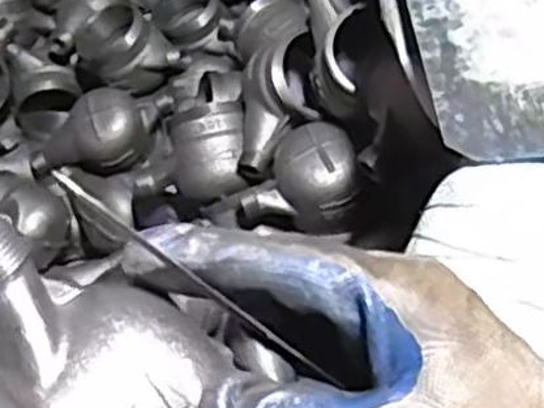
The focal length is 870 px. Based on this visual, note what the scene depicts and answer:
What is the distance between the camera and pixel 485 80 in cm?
42.9

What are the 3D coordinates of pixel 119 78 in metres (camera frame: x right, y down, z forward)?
(-0.160, -0.132, 0.919)

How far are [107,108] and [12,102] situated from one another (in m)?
0.143

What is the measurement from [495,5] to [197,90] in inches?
19.32

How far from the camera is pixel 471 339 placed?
243mm

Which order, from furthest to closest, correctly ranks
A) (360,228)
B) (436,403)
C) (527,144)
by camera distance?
(360,228), (527,144), (436,403)

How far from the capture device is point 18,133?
3.280 feet

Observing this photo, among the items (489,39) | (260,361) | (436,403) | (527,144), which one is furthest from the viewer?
(489,39)

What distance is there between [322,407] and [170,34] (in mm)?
801

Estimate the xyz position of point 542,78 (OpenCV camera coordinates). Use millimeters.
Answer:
(134, -62, 426)

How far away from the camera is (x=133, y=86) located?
0.924 meters

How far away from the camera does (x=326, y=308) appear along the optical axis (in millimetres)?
254

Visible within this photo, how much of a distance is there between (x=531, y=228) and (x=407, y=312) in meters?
0.173

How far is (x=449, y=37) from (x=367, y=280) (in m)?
0.238

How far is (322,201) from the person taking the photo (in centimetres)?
68.7

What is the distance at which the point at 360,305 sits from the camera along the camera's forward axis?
252 millimetres

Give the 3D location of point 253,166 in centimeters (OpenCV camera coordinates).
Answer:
(-1.5, -3.1, 71.9)

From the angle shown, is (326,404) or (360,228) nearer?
(326,404)

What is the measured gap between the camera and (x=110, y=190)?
0.878 metres

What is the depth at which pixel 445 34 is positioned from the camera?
0.455 meters

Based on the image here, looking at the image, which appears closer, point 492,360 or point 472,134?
point 492,360

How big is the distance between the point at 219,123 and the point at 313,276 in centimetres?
51.0
